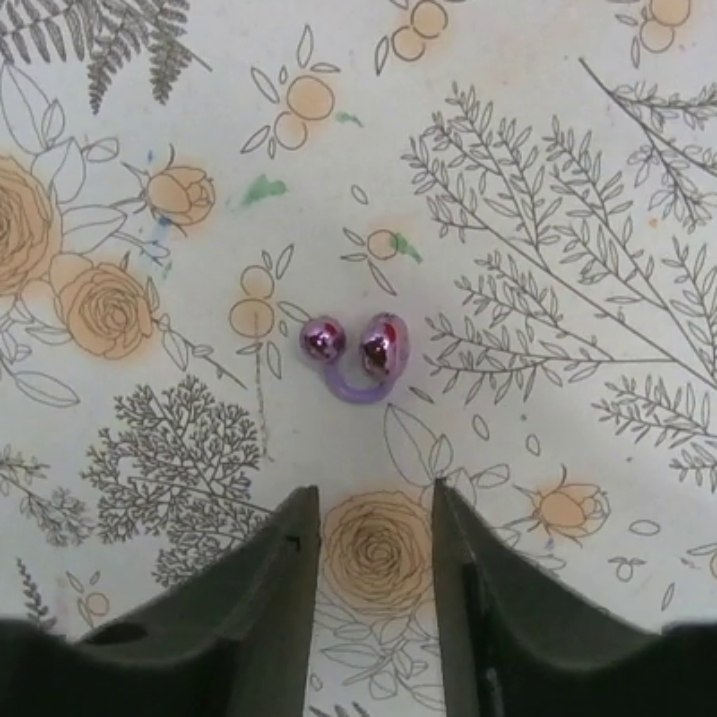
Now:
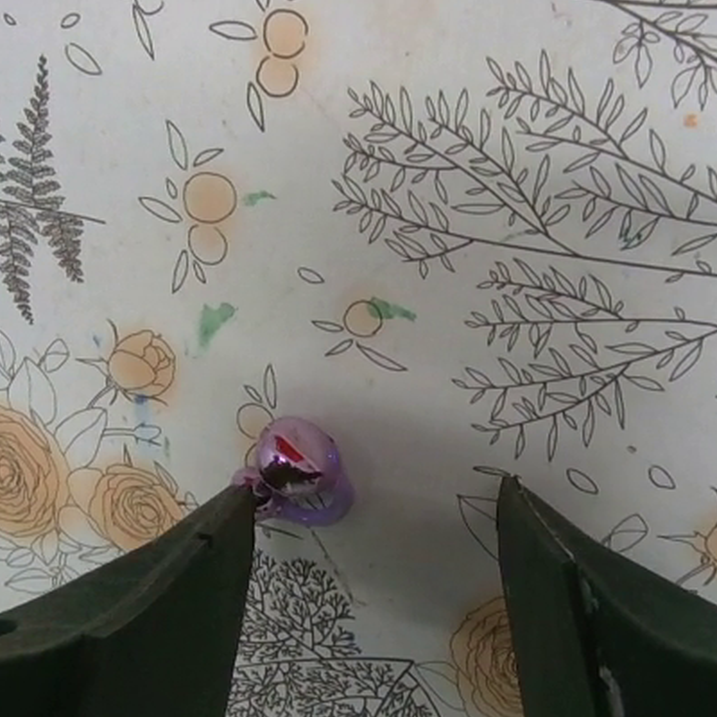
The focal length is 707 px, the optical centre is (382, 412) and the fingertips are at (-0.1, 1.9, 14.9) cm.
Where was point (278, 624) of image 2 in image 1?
[189, 453]
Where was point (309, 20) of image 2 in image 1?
[450, 21]
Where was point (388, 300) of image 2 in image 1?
[408, 240]
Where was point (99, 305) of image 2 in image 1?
[169, 130]
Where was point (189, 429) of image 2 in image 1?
[195, 263]
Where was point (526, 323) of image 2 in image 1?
[495, 301]
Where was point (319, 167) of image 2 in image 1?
[406, 123]
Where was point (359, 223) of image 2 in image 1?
[414, 176]
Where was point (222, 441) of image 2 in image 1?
[219, 285]
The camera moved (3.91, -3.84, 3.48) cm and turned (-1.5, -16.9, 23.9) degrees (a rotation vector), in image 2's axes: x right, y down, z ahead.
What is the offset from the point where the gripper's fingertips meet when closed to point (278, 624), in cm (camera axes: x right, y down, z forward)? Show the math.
In image 1: (189, 453)
Lens distortion: small
Without the rotation = (189, 453) rotated by (1.5, 16.9, -23.9) degrees = (425, 464)
Disparity in y = 464 − 624 = -160 px
Pixels from centre = 464 − 412 = 52 px
Depth = (focal length × move down − pixels from centre × move ahead) / disparity = (707 × (-3.84) − 52 × 3.48) / (-160) = (-2714.88 − 180.96) / (-160) = -2895.84 / (-160) = 18.1 cm
Right of the camera = (x − centre x) × depth / focal length = (278 − 382) × 18.1 / 707 = -2.7 cm
Down from the camera = (y − centre y) × depth / focal length = (624 − 412) × 18.1 / 707 = 5.4 cm
Offset = (right, down, depth) − fingertips = (-2.7, 5.4, 18.1) − (-0.1, 1.9, 14.9) = (-2.6, 3.5, 3.2) cm
Between the fingers? no
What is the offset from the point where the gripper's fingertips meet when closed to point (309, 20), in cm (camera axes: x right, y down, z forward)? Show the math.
In image 1: (450, 21)
Lens distortion: small
Without the rotation = (450, 21) rotated by (1.5, 16.9, -23.9) degrees = (485, -57)
Disparity in x = 485 − 309 = 176 px
Pixels from centre = 485 − 382 = 103 px
Depth = (focal length × move right − pixels from centre × move ahead) / disparity = (707 × 3.91 − 103 × 3.48) / 176 = (2764.37 − 358.44) / 176 = 2405.93 / 176 = 13.7 cm
Right of the camera = (x − centre x) × depth / focal length = (309 − 382) × 13.7 / 707 = -1.4 cm
Down from the camera = (y − centre y) × depth / focal length = (20 − 412) × 13.7 / 707 = -7.6 cm
Offset = (right, down, depth) − fingertips = (-1.4, -7.6, 13.7) − (-0.1, 1.9, 14.9) = (-1.3, -9.5, -1.2) cm
Between the fingers? no
